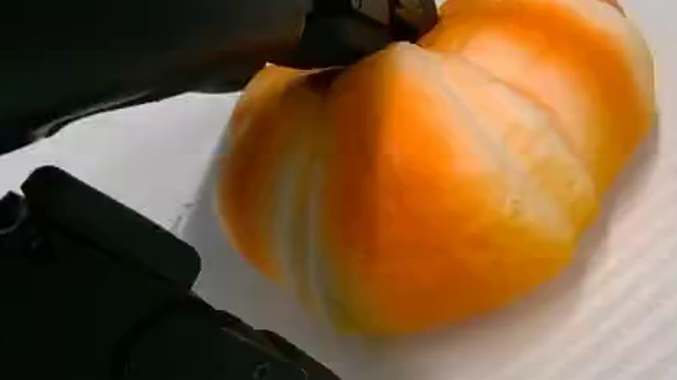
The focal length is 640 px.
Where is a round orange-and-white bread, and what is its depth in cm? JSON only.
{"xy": [411, 185], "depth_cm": 11.6}
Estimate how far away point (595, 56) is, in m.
0.130
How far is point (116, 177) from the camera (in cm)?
23.0
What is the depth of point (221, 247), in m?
0.185
